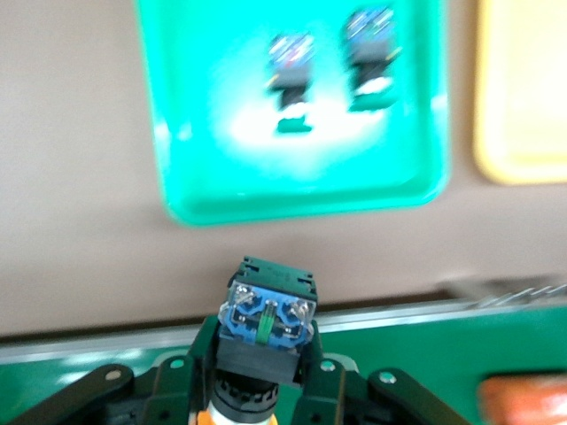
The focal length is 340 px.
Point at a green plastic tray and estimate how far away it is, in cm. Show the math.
Location: (231, 170)
Opposite edges: (153, 113), (447, 104)
Apparent span = √((447 − 153)² + (113 − 104)²) = 294 px
Actual span ≈ 25.4 cm
Depth = focal length × actual span ÷ apparent span = 340 × 25.4 ÷ 294 = 29.4 cm
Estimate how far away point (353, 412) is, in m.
0.105
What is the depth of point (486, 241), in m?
0.338
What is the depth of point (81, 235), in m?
0.331
